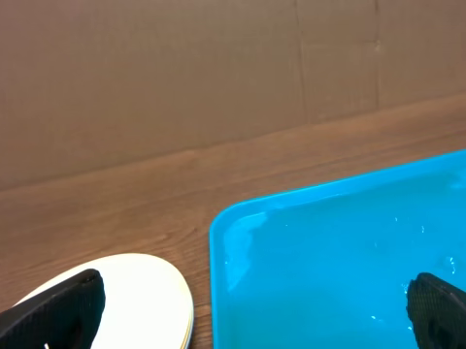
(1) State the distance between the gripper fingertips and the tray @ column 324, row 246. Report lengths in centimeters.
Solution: 24.6cm.
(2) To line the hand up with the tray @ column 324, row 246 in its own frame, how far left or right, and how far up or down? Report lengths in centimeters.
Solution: 6.9cm right; 13.8cm down.
